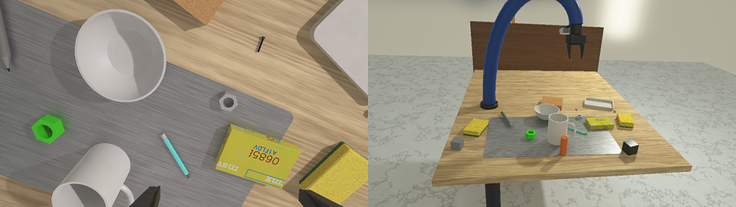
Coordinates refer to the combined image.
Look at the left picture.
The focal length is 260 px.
The lateral offset of the box @ (x=256, y=156) from the gripper fingertips is 8.3 centimeters to the right.
The scene depth at the tray is 36.0 centimeters.
With respect to the fingers, the pencil @ (x=175, y=154) is located on the left.
Along the tool axis, the bowl sits beyond the tool tip by 28.0 centimeters.
Along the gripper's pointing direction, the bolt lies ahead of the fingertips by 26.6 centimeters.
Aligning the TCP with the bolt requires a shift to the right.
